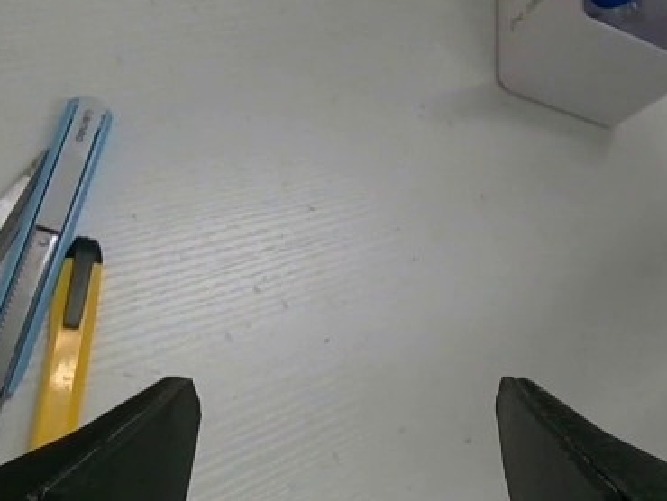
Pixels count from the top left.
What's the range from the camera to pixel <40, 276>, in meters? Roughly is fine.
~0.27 m
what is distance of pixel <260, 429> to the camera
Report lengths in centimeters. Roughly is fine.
~29 cm
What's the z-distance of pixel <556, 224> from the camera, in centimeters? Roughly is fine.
~39 cm
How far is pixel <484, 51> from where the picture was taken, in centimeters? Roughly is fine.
~42 cm
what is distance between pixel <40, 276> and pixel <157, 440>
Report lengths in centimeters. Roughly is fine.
~17 cm
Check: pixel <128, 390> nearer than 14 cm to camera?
no
